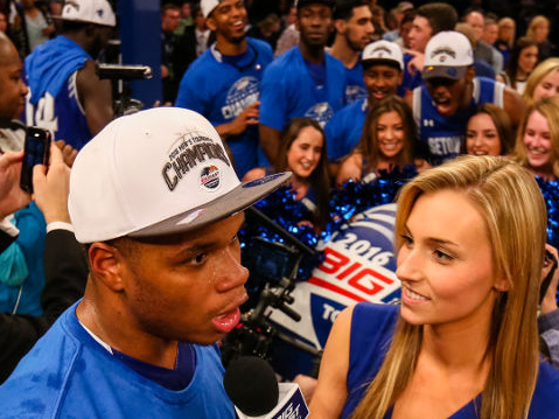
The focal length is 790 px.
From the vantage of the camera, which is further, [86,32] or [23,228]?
[86,32]

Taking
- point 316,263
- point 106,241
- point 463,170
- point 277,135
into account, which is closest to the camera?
point 106,241

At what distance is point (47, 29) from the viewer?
9456 millimetres

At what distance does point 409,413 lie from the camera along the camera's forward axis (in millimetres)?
1756

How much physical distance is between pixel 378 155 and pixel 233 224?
2859mm

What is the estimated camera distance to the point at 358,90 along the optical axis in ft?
17.7

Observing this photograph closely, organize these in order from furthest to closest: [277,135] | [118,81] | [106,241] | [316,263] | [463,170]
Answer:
[277,135]
[118,81]
[316,263]
[463,170]
[106,241]

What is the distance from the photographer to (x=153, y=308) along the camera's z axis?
1239 millimetres

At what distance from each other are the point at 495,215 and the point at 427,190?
0.16m

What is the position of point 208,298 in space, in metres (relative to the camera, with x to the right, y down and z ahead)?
(-0.11, 0.14, 1.25)

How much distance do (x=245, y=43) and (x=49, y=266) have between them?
3.55 meters

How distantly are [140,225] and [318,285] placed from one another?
4.45 ft

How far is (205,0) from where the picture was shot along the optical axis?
5.35 metres

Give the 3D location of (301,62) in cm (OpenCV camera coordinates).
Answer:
(14, -92, 495)

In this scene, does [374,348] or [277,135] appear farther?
[277,135]

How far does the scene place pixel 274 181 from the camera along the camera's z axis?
1.36m

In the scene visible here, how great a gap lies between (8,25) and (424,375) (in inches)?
382

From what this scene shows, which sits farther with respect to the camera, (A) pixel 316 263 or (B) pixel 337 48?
(B) pixel 337 48

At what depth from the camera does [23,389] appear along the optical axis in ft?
3.91

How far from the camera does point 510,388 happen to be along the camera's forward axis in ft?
5.57

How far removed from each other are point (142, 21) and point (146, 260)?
396 centimetres

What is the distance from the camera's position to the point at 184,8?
11.1 m

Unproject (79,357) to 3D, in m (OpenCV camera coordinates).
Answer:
(-0.31, 0.23, 1.24)
